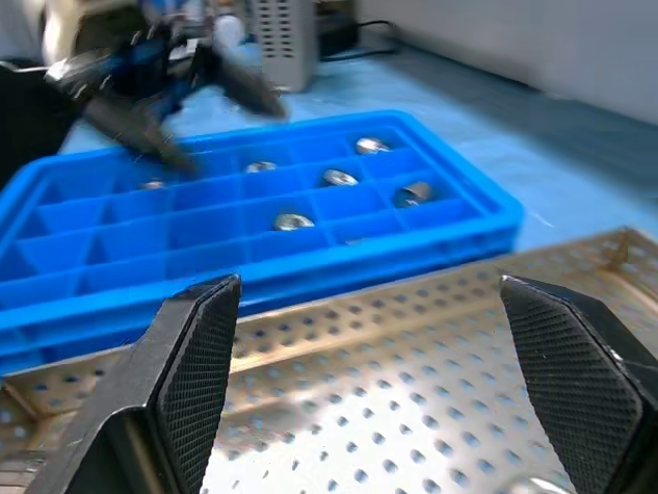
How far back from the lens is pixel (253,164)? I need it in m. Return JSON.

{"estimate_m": 0.388}

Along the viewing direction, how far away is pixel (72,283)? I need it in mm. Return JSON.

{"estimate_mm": 254}

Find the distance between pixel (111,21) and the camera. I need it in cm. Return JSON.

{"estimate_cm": 20.7}

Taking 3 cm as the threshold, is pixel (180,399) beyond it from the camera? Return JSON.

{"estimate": true}

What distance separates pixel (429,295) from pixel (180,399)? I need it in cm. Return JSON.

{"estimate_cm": 21.0}

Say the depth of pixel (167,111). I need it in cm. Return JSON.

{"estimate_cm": 23.7}

